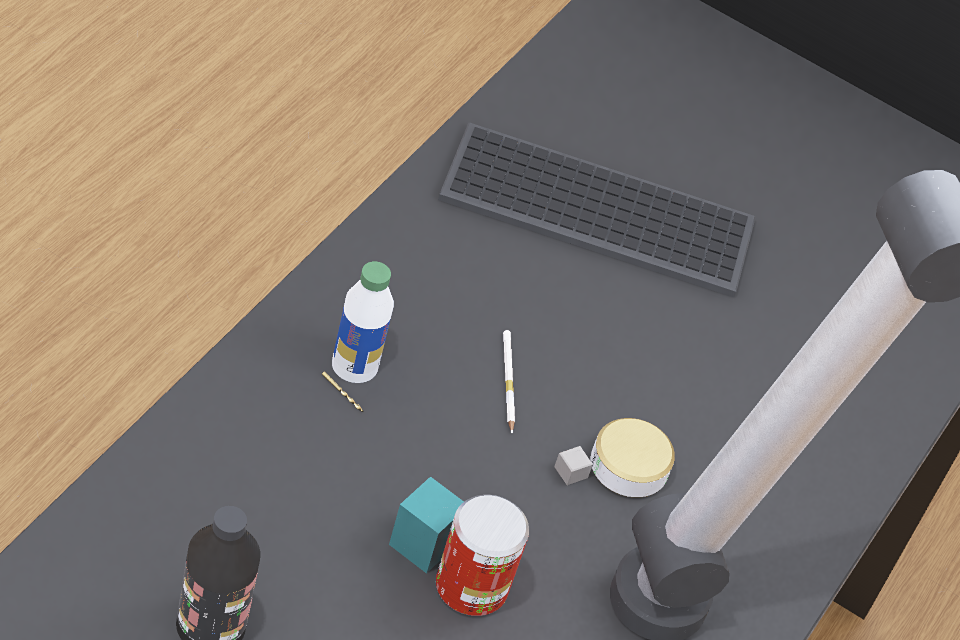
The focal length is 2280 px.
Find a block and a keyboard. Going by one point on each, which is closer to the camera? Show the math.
Block: pixel (425, 524), depth ~ 223.4 cm
Keyboard: pixel (599, 209), depth ~ 264.6 cm
Compare the depths: 223.4 < 264.6
Closer: block
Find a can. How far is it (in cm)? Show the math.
Pixel: (482, 555)
Opposite edges: (462, 613), (501, 497)
Span in pixels = sqrt((501 - 462)**2 + (613 - 497)**2) = 122 px
Actual span ~ 12.5 cm
Distance from the camera = focal length * actual span / span in pixels = 2280 * 12.5 / 122 = 233.6 cm
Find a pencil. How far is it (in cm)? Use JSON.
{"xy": [509, 379], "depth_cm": 245.8}
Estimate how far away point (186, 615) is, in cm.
214.1
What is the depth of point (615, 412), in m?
2.466
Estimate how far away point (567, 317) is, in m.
2.544
